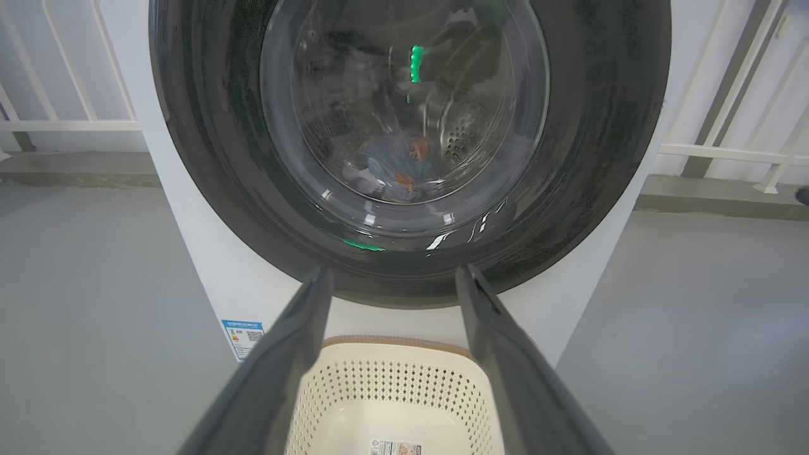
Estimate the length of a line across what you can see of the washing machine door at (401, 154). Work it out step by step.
Actual span ≈ 44.5 cm
Edge pixels: (179, 154), (644, 154)
Span in the image = 644 - 179 = 465 px
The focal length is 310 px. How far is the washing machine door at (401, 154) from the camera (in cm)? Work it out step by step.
Distance from the camera = focal length · actual span / span in the image = 310 · 44.5 / 465 = 29.7 cm
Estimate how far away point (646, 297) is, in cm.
70.0
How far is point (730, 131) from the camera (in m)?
1.049
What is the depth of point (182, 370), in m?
0.525
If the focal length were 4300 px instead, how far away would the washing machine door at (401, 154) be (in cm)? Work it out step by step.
Distance from the camera = focal length · actual span / span in the image = 4300 · 44.5 / 465 = 411.5 cm
